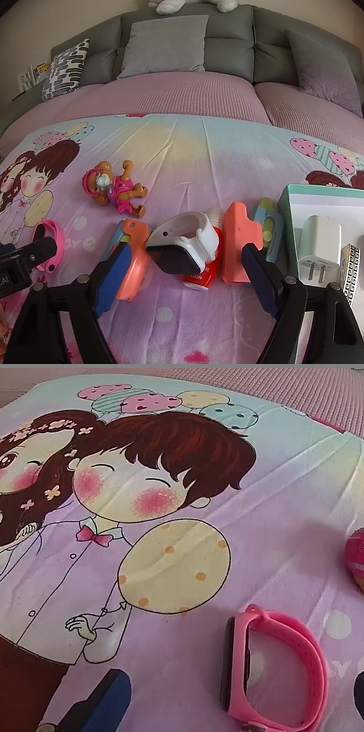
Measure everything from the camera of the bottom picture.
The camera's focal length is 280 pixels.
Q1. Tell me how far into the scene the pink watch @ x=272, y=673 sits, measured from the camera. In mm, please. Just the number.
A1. 121

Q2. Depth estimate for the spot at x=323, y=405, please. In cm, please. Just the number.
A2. 32.7

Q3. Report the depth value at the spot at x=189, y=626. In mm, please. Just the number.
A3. 138

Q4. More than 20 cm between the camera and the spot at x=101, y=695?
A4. Nope.

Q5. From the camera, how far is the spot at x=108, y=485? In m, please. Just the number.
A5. 0.194

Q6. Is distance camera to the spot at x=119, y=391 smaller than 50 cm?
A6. Yep.

